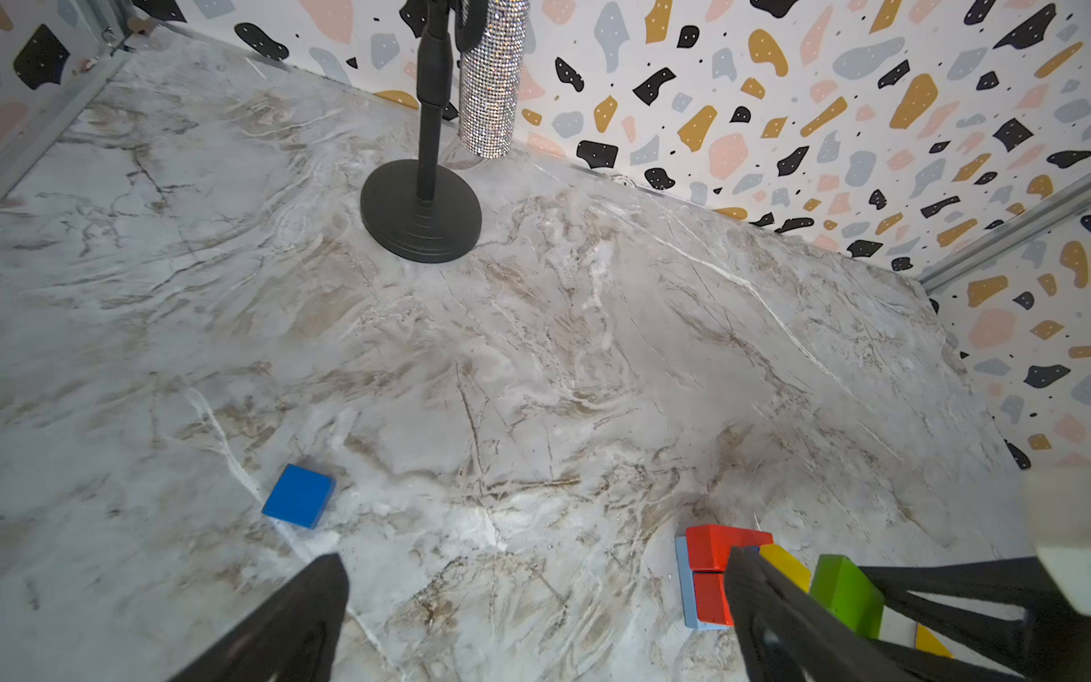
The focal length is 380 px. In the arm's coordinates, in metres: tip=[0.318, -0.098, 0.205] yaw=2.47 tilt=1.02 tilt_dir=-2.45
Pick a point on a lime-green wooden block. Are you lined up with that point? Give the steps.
Lime-green wooden block: at (842, 588)
Where the gripper would land, going straight down: (441, 591)
Offset right in the picture ≈ 0.181 m
Offset up in the picture ≈ -0.002 m
Picture right, in the arm's axes = (cos(yaw), sin(yaw)) = (cos(2.47), sin(2.47)) = (-0.783, 0.622)
Picture up, in the arm's axes = (-sin(yaw), cos(yaw)) = (-0.622, -0.783)
Move = offset right × picture right + offset up × picture up = 0.181 × (-0.783, 0.622) + (-0.002) × (-0.622, -0.783) = (-0.140, 0.114) m
New position = tip + move = (0.318, -0.098) + (-0.140, 0.114) = (0.178, 0.016) m
Length of the move = √((-0.140)² + 0.114²) = 0.181 m
Lined up (within 0.02 m)? 0.181 ≥ 0.02, so no
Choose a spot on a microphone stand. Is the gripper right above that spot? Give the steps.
Microphone stand: at (418, 204)
Where the gripper would land, going straight down: (441, 591)
Offset right in the picture ≈ -0.060 m
Offset up in the picture ≈ 0.299 m
Picture right, in the arm's axes = (cos(yaw), sin(yaw)) = (cos(2.47), sin(2.47)) = (-0.783, 0.622)
Picture up, in the arm's axes = (-sin(yaw), cos(yaw)) = (-0.622, -0.783)
Move = offset right × picture right + offset up × picture up = -0.060 × (-0.783, 0.622) + 0.299 × (-0.622, -0.783) = (-0.139, -0.271) m
New position = tip + move = (0.318, -0.098) + (-0.139, -0.271) = (0.179, -0.369) m
Length of the move = √((-0.139)² + (-0.271)²) = 0.305 m
Lined up (within 0.02 m)? 0.305 ≥ 0.02, so no
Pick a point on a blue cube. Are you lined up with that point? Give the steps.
Blue cube: at (301, 493)
Where the gripper would land, going straight down: (441, 591)
Offset right in the picture ≈ -0.095 m
Offset up in the picture ≈ 0.050 m
Picture right, in the arm's axes = (cos(yaw), sin(yaw)) = (cos(2.47), sin(2.47)) = (-0.783, 0.622)
Picture up, in the arm's axes = (-sin(yaw), cos(yaw)) = (-0.622, -0.783)
Move = offset right × picture right + offset up × picture up = -0.095 × (-0.783, 0.622) + 0.050 × (-0.622, -0.783) = (0.043, -0.098) m
New position = tip + move = (0.318, -0.098) + (0.043, -0.098) = (0.361, -0.196) m
Length of the move = √(0.043² + (-0.098)²) = 0.107 m
Lined up (within 0.02 m)? 0.107 ≥ 0.02, so no
